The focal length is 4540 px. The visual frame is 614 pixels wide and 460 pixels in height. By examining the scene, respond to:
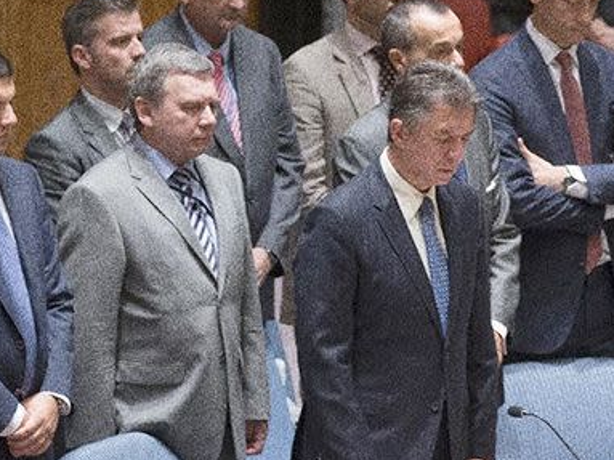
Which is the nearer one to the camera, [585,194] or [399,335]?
[399,335]

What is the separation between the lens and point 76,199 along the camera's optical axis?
33.8ft

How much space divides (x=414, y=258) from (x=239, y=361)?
81 centimetres

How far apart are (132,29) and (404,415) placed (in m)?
1.99

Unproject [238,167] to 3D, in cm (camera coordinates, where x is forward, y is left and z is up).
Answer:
(1215, 18, 17)

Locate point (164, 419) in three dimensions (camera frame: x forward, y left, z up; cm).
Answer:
(1034, 32, -43)

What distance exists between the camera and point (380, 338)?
992cm

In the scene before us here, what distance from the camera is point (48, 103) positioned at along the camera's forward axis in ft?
58.9

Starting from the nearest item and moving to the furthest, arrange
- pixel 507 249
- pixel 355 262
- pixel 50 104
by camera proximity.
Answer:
pixel 355 262, pixel 507 249, pixel 50 104

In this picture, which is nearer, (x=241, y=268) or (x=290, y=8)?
(x=241, y=268)

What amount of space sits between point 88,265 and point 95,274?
0.03 meters

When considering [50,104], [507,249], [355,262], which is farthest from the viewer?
[50,104]

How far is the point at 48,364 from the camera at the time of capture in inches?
396

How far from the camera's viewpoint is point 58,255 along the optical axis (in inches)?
404

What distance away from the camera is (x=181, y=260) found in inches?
407

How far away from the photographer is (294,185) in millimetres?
12376

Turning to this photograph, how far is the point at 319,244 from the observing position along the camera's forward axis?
9.80m

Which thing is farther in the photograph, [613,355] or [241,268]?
[613,355]

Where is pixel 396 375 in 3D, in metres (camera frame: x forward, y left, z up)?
(9.94, -0.20, -0.32)

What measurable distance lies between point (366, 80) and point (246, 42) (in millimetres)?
561

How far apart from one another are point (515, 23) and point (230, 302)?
24.1ft

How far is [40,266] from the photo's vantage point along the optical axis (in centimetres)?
1008

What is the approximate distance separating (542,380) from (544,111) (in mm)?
1222
